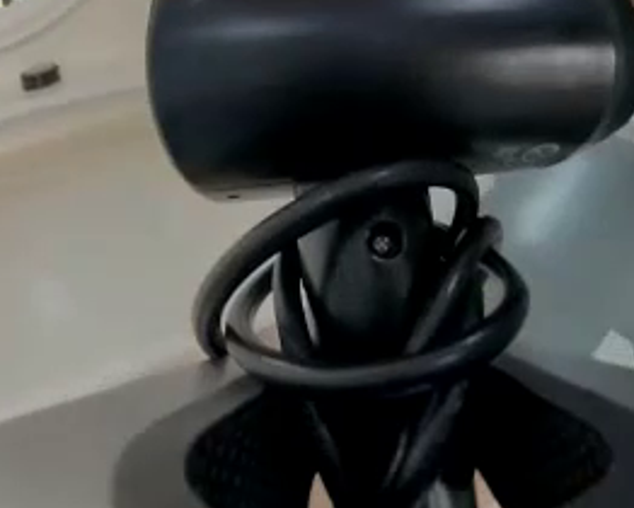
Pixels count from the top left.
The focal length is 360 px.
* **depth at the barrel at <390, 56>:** 3 inches
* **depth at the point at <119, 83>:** 16 inches
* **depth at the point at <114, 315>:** 11 inches
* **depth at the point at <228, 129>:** 3 inches
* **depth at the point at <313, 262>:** 4 inches
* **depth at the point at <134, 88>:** 16 inches
